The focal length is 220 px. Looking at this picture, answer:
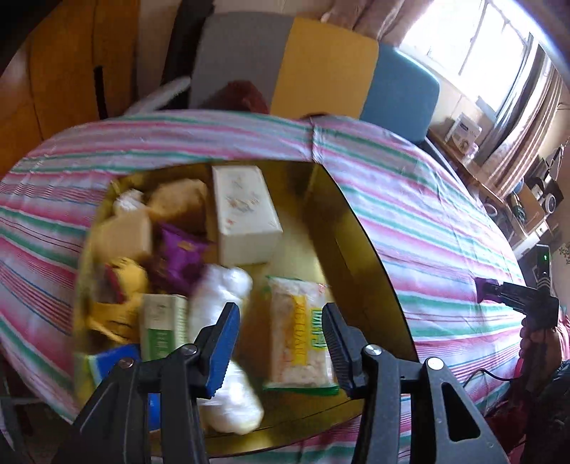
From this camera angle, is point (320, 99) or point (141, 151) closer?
point (141, 151)

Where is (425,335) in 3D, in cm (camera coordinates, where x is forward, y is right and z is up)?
(21.9, 18.5, -11.0)

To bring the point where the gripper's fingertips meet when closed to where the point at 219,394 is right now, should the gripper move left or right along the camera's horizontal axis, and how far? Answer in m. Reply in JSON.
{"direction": "left", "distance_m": 0.041}

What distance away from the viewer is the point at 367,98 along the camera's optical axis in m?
0.72

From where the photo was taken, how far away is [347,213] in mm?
233

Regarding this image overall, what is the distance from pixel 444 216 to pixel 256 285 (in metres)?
0.46

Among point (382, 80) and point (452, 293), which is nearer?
point (452, 293)

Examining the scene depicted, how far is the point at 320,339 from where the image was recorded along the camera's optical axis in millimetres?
164

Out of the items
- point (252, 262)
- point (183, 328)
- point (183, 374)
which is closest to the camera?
point (183, 374)

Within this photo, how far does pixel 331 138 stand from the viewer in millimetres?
424

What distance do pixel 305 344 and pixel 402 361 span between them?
0.10m

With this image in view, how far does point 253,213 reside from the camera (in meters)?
0.19

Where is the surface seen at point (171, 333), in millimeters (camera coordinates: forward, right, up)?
(136, -78, -61)

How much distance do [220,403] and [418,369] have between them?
4.89 inches

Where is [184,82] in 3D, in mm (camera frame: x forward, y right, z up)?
(653, -401, 697)

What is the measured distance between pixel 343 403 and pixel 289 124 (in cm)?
49.8

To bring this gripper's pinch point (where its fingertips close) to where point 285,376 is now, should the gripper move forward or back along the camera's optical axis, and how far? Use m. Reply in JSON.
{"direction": "forward", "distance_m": 0.019}

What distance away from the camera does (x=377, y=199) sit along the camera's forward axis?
0.35 metres

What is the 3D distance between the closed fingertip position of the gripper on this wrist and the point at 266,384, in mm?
76

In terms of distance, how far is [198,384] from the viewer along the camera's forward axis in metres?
0.06

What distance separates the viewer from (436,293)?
0.27m

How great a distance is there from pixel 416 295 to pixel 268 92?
0.90 m

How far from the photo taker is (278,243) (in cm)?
25.3

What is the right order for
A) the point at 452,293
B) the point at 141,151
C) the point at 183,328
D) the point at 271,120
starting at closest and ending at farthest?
the point at 183,328 → the point at 452,293 → the point at 141,151 → the point at 271,120

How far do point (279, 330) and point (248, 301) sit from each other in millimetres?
52

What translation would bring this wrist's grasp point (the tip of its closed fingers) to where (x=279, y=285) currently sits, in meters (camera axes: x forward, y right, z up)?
(0.060, -0.001, 0.004)

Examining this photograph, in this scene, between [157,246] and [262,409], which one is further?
[157,246]
